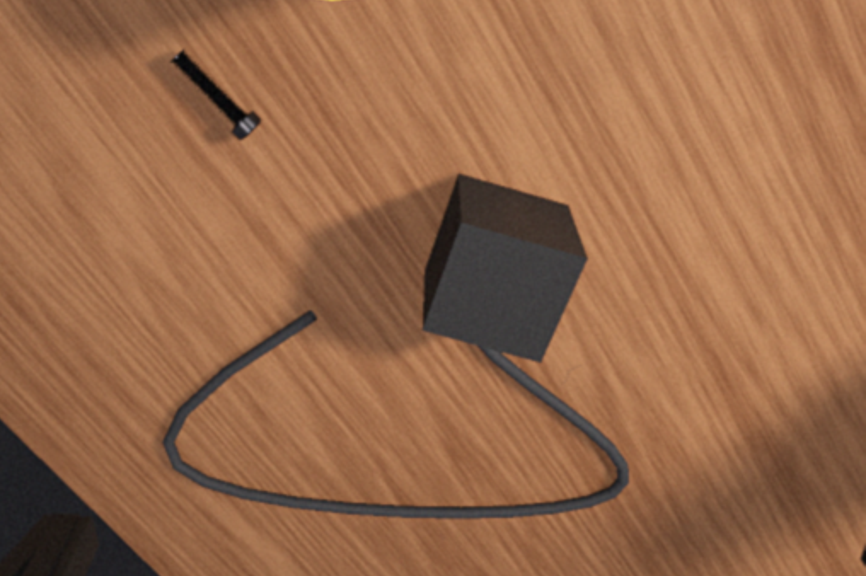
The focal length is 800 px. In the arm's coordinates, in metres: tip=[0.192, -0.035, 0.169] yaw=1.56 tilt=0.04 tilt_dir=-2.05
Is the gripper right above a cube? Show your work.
Cube: at (502, 268)
Where the gripper would land: (454, 151)
Error right in the picture ~ 0.013 m
Error up in the picture ~ -0.021 m
Picture right, in the arm's axes = (cos(yaw), sin(yaw)) = (cos(1.56), sin(1.56)) = (0.011, 1.000)
Picture up, in the arm's axes = (-sin(yaw), cos(yaw)) = (-1.000, 0.011)
Move = error right * picture right + error up * picture up = 0.013 * (0.011, 1.000) + (-0.021) * (-1.000, 0.011) = (0.021, 0.013) m
Target = tip + move = (0.192, -0.035) + (0.021, 0.013) = (0.213, -0.022) m
Distance to move = sqrt(0.021**2 + 0.013**2) = 0.025 m
Lined up (within 0.02 m)? 0.025 >= 0.02, so no
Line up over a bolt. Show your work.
Bolt: at (219, 97)
Where the gripper would land: (454, 151)
Error right in the picture ~ -0.068 m
Error up in the picture ~ 0.017 m
Picture right, in the arm's axes = (cos(yaw), sin(yaw)) = (cos(1.56), sin(1.56)) = (0.011, 1.000)
Picture up, in the arm's axes = (-sin(yaw), cos(yaw)) = (-1.000, 0.011)
Move = error right * picture right + error up * picture up = -0.068 * (0.011, 1.000) + 0.017 * (-1.000, 0.011) = (-0.018, -0.068) m
Target = tip + move = (0.192, -0.035) + (-0.018, -0.068) = (0.174, -0.103) m
Distance to move = sqrt((-0.018)**2 + (-0.068)**2) = 0.070 m
Lined up already (within 0.02 m)? 0.070 >= 0.02, so no
